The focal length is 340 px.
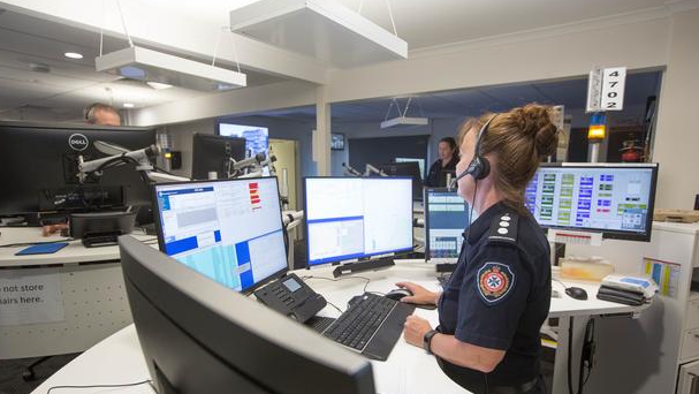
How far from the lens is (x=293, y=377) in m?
0.25

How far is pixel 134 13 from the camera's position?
2.70m

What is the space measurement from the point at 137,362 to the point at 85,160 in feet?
4.10

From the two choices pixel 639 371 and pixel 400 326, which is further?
pixel 639 371

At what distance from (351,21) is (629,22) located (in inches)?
110

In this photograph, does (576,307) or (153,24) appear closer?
(576,307)

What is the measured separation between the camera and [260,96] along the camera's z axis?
498 cm

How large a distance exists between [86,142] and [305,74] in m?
2.80

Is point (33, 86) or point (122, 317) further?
point (33, 86)

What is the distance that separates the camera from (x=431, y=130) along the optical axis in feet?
27.7

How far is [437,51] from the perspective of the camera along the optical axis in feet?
12.0

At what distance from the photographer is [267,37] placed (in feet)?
4.96

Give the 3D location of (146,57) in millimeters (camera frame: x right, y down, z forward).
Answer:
(-1066, -736, 1796)

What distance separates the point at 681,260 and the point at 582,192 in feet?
1.87

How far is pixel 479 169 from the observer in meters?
1.01

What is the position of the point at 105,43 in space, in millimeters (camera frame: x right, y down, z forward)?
(-2365, -1489, 3306)

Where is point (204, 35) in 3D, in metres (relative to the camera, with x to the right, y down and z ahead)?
(-1.34, -1.50, 3.16)

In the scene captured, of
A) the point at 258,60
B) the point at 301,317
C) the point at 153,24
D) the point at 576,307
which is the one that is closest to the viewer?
the point at 301,317

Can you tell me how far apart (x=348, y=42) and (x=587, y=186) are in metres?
1.34

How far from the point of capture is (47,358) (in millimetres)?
2392

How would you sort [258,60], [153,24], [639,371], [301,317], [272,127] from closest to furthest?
[301,317] < [639,371] < [153,24] < [258,60] < [272,127]

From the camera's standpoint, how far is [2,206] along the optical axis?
161 centimetres

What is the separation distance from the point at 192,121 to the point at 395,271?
5614 mm
